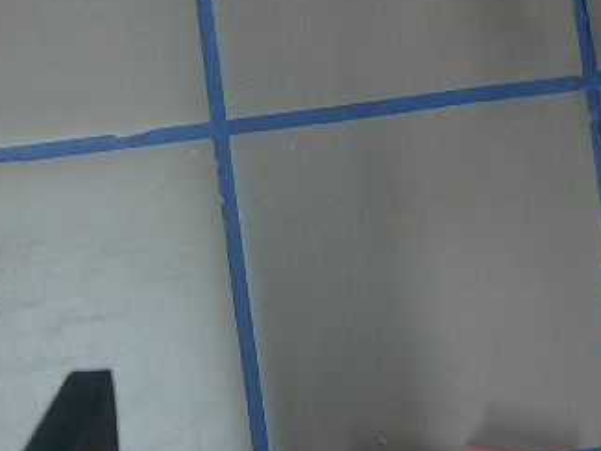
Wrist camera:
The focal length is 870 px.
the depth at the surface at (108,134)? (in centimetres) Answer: ~52.5 centimetres
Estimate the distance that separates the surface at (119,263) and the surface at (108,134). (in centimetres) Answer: ~7.9 centimetres
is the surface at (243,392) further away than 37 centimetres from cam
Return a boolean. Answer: true
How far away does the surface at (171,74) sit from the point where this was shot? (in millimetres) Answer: ~526 millimetres
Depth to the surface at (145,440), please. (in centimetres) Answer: ~53.2 centimetres
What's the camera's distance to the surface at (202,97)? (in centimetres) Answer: ~52.8 centimetres
